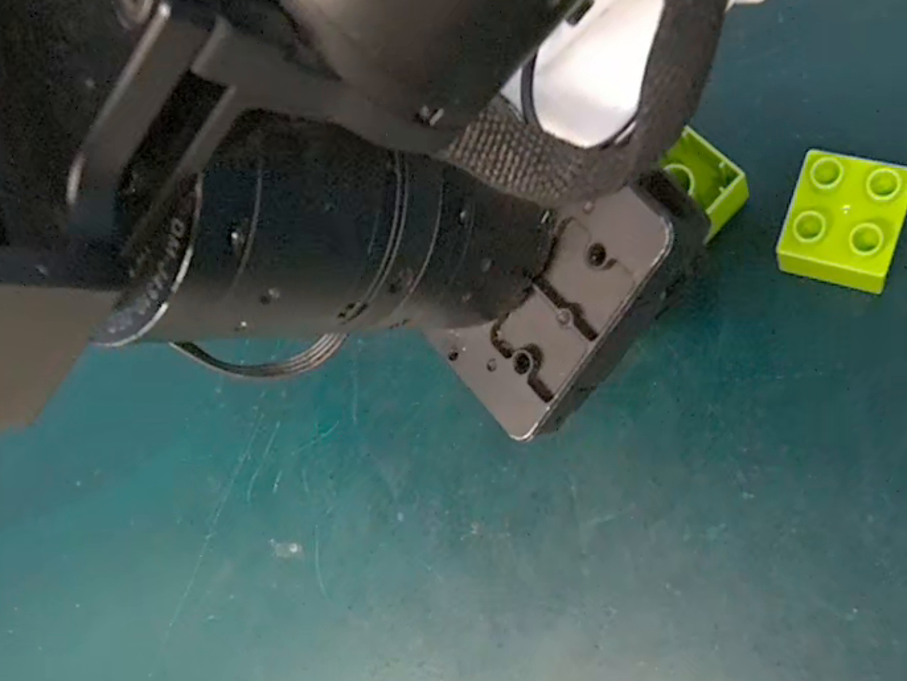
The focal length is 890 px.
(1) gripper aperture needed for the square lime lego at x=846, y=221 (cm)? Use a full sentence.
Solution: The estimated width of the square lime lego at x=846, y=221 is 3.3 cm.
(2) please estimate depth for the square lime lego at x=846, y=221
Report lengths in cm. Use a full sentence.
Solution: From the viewpoint of this photo, the square lime lego at x=846, y=221 is 26.9 cm away.
